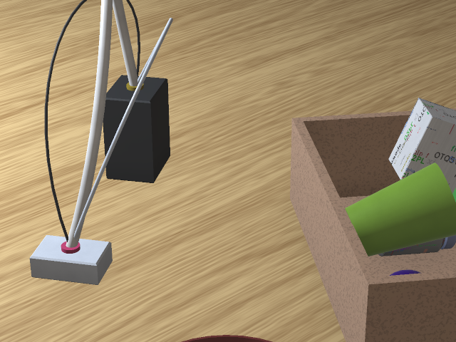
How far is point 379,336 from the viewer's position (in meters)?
1.051

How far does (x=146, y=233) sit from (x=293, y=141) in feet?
0.741

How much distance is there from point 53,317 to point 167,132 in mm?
412

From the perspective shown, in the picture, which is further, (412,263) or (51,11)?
(51,11)

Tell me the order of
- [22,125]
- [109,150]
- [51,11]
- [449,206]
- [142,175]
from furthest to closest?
[51,11], [22,125], [142,175], [109,150], [449,206]

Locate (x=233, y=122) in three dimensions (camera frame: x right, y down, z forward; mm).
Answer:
(8, -77, 1654)

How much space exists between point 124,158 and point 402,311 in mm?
549

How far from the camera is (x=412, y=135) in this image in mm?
1254

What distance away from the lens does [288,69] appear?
1854 millimetres

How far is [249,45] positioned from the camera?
1.961 meters

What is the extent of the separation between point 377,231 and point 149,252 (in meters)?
0.320

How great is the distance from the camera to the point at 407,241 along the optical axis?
3.702ft

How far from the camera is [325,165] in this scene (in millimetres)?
1399

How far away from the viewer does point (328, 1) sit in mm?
2200

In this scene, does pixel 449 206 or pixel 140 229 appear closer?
pixel 449 206

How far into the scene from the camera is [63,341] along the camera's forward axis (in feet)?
3.744

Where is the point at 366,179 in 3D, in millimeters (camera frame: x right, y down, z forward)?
(187, 12, 1417)
